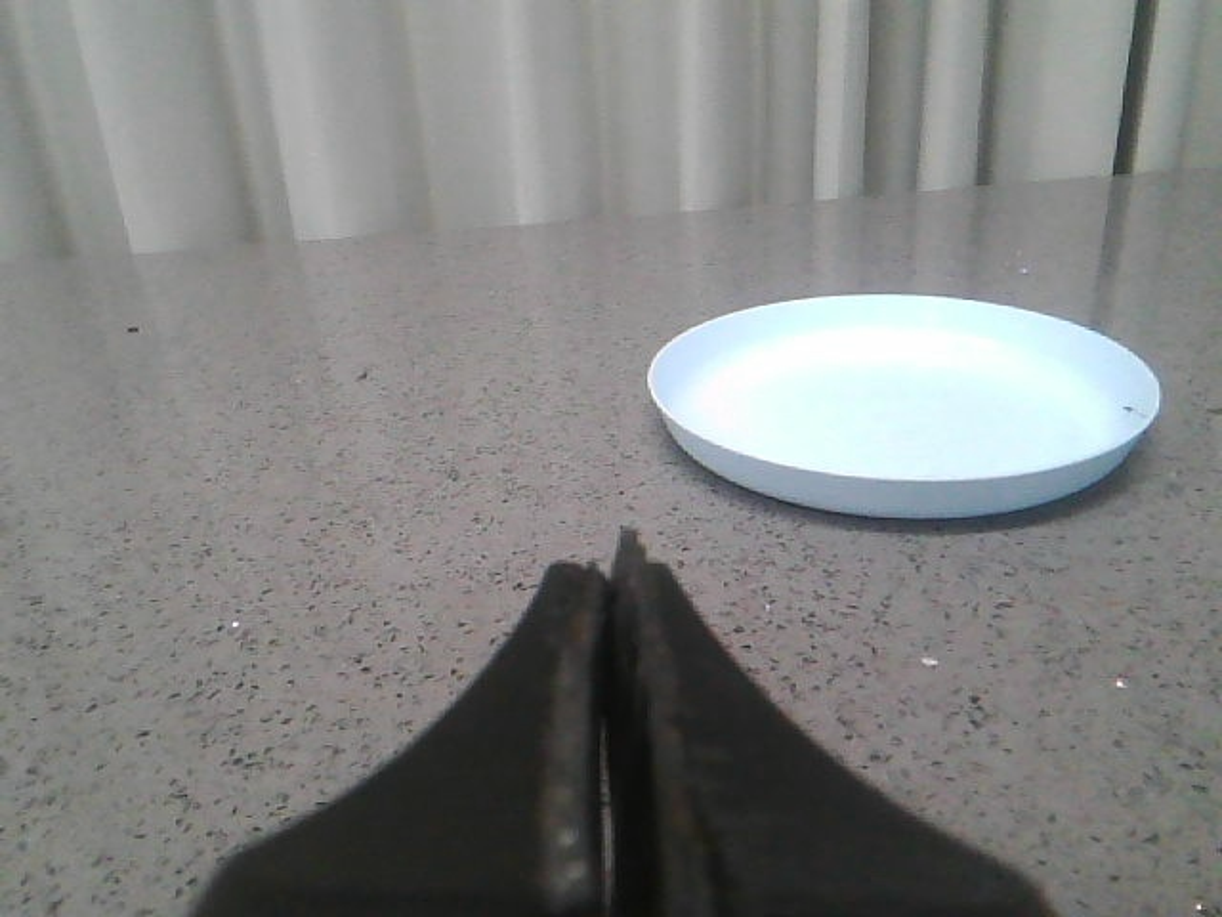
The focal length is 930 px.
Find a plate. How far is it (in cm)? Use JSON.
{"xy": [863, 405], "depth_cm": 37.9}
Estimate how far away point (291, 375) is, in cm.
45.8
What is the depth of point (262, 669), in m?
0.252
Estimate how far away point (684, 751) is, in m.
0.076
